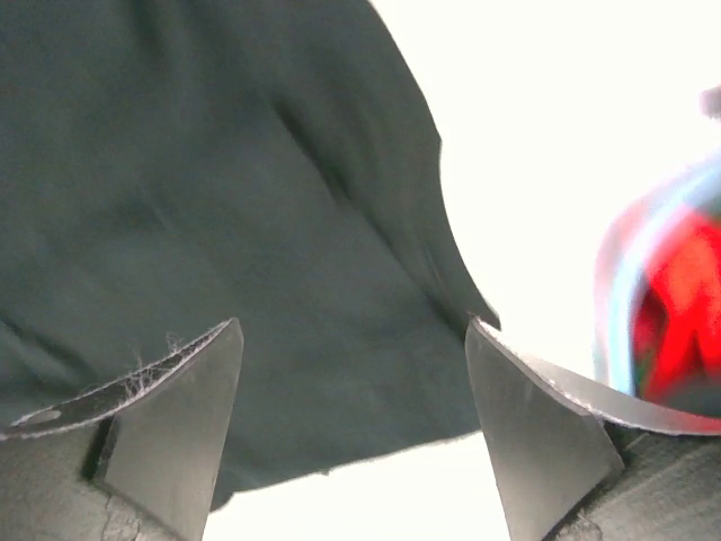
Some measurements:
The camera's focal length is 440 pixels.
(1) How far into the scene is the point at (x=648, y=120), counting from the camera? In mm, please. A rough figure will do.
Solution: Approximately 264mm
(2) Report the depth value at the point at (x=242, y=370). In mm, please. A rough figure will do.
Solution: Approximately 282mm
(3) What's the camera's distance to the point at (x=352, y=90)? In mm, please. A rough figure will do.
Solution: Approximately 242mm
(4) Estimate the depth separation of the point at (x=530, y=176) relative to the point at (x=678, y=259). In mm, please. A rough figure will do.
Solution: Approximately 50mm
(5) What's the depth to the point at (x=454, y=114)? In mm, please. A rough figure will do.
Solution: Approximately 251mm
